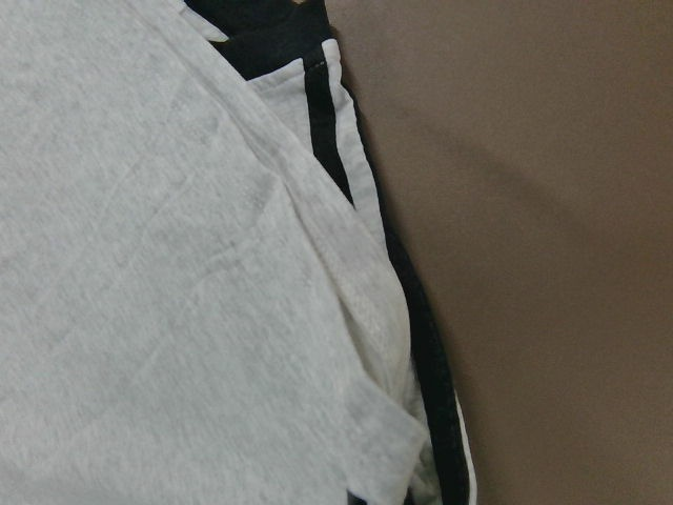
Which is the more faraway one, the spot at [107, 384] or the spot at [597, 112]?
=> The spot at [107, 384]
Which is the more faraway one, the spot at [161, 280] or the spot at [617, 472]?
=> The spot at [161, 280]
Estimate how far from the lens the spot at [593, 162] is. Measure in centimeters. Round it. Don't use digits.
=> Nineteen centimetres
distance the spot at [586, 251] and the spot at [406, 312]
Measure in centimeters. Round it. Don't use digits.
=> Seven centimetres
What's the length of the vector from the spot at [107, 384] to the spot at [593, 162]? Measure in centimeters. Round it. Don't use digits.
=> Twenty-four centimetres
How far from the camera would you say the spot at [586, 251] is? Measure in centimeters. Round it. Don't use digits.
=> Nineteen centimetres
